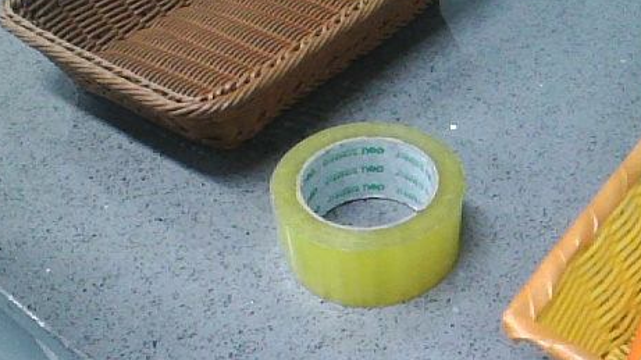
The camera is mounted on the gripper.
the yellow tape roll near (381, 266) width (mm): 102
range to the yellow tape roll near (381, 266) (mm): 368
